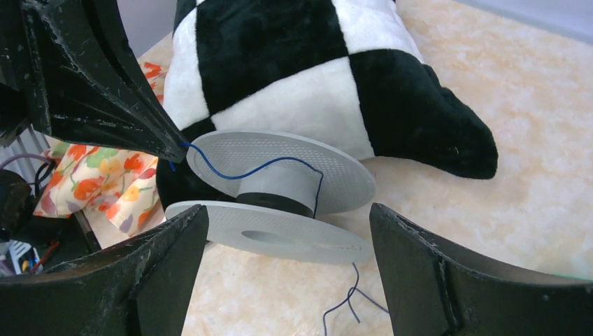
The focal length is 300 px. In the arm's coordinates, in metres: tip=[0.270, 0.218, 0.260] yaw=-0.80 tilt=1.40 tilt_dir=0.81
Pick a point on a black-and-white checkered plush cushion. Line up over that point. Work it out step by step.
Black-and-white checkered plush cushion: pixel (308, 68)
Going straight down, the gripper lands at: (338, 290)
Offset right in the picture ≈ 0.000 m
Offset up in the picture ≈ 0.177 m
Picture right, in the arm's axes = (cos(yaw), sin(yaw)) = (cos(-0.80), sin(-0.80)) = (0.697, -0.717)
Picture up, in the arm's axes = (-sin(yaw), cos(yaw)) = (0.717, 0.697)
Move = offset right × picture right + offset up × picture up = 0.000 × (0.697, -0.717) + 0.177 × (0.717, 0.697) = (0.127, 0.123) m
Target = tip + move = (0.270, 0.218) + (0.127, 0.123) = (0.397, 0.341) m
Distance to move = √(0.127² + 0.123²) = 0.177 m
Already lined up (within 0.02 m)? 0.177 ≥ 0.02, so no
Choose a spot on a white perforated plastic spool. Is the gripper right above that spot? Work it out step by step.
White perforated plastic spool: pixel (312, 238)
Going straight down, the gripper lands at: (338, 290)
Offset right in the picture ≈ -0.007 m
Offset up in the picture ≈ 0.019 m
Picture right, in the arm's axes = (cos(yaw), sin(yaw)) = (cos(-0.80), sin(-0.80)) = (0.697, -0.717)
Picture up, in the arm's axes = (-sin(yaw), cos(yaw)) = (0.717, 0.697)
Move = offset right × picture right + offset up × picture up = -0.007 × (0.697, -0.717) + 0.019 × (0.717, 0.697) = (0.009, 0.018) m
Target = tip + move = (0.270, 0.218) + (0.009, 0.018) = (0.279, 0.236) m
Distance to move = √(0.009² + 0.018²) = 0.02012 m
Lined up (within 0.02 m)? 0.02012 ≥ 0.02, so no
